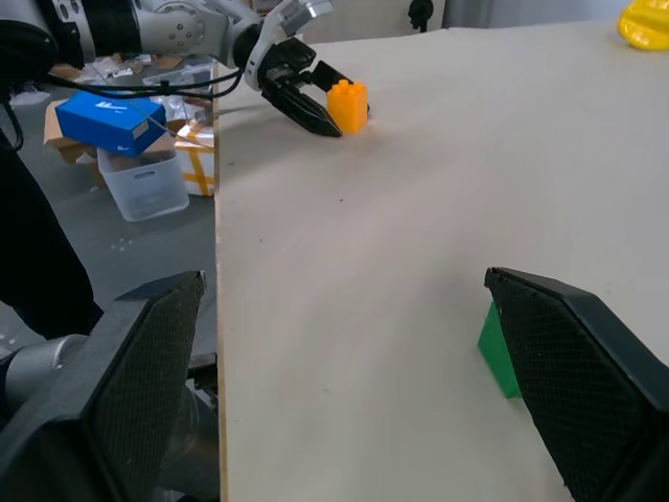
How far does the camera sit from point column 424, row 357? Give it in centimetres. Format: JSON
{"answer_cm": 20.4}

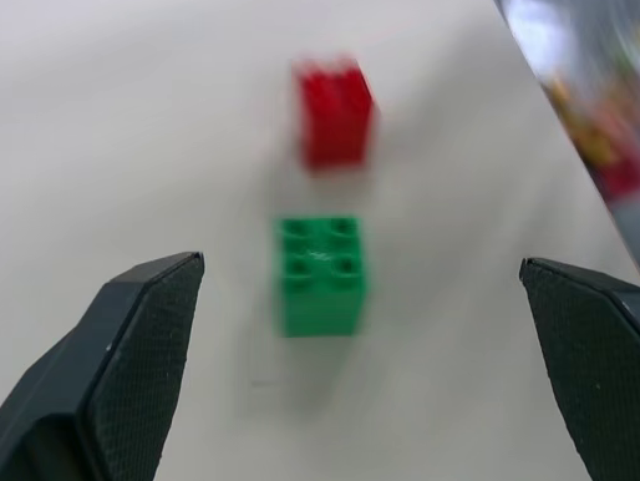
How far does the camera sit from point column 529, row 74? Give it in centimetres. Format: JSON
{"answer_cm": 28.7}

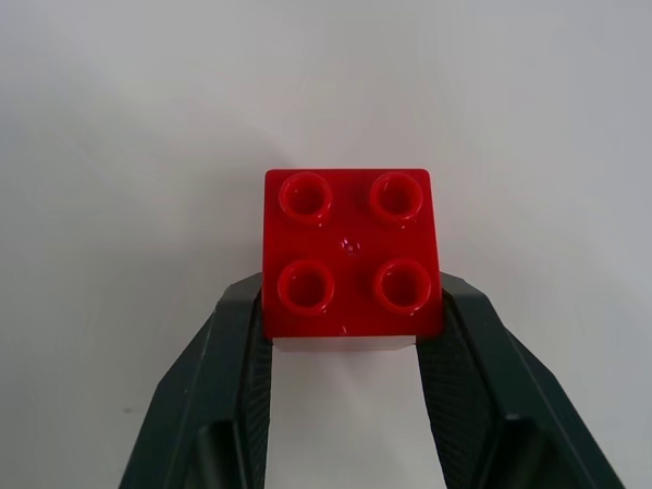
How far does the camera sit from point column 363, row 258? Give it in centimetres. Format: JSON
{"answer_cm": 8.0}

